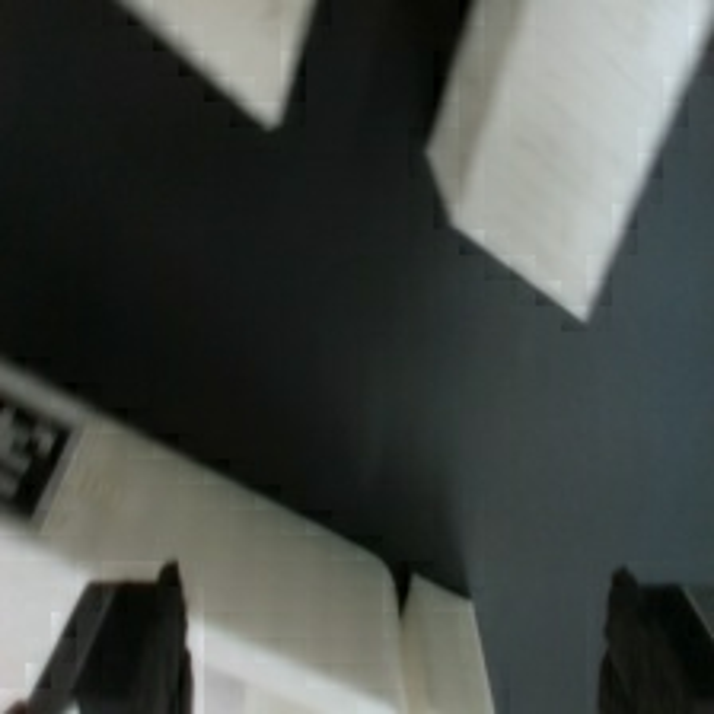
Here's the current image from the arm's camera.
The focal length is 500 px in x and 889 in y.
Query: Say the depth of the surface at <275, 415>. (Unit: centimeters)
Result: 13.6cm.
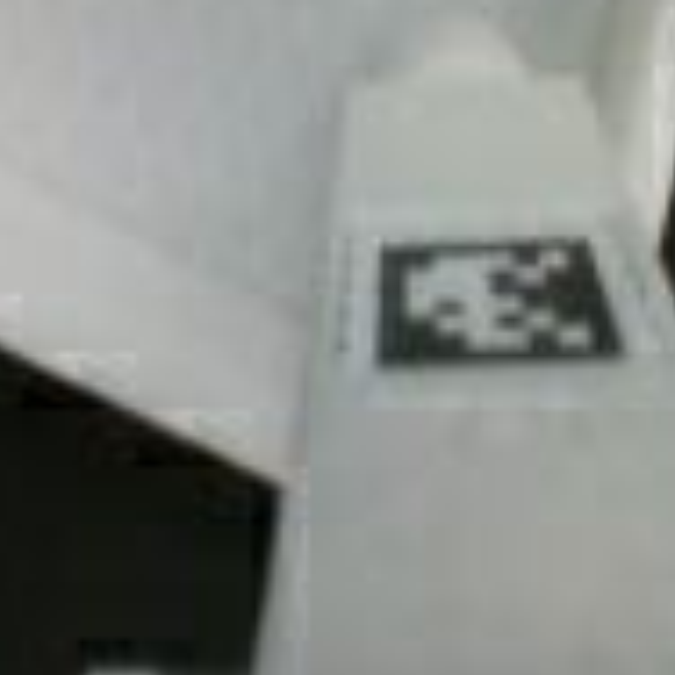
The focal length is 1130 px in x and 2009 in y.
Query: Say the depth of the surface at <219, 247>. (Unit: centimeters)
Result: 18.4cm.
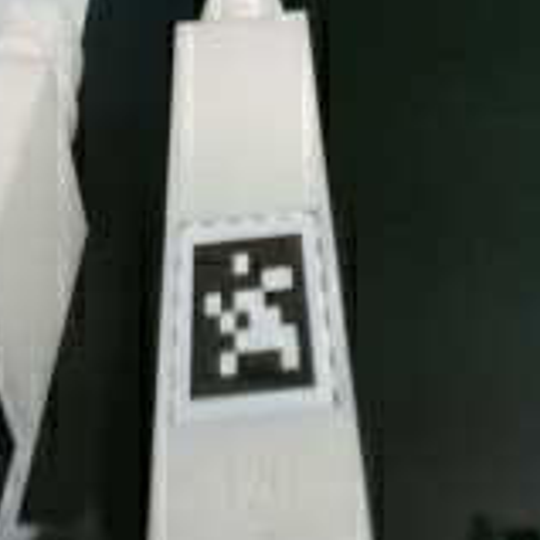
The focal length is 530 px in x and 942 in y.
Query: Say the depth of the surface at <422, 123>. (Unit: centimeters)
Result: 15.2cm.
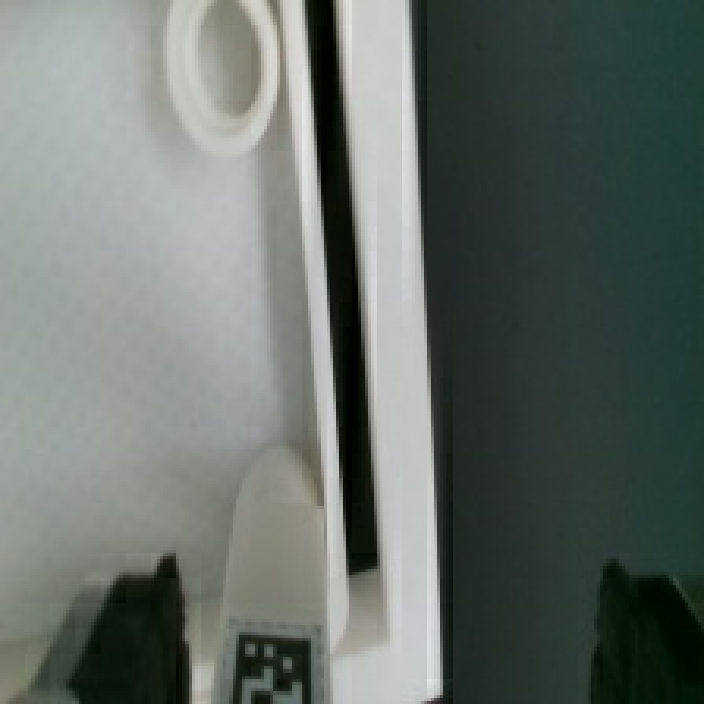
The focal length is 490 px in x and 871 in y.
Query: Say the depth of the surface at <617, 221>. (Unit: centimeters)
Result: 20.9cm.
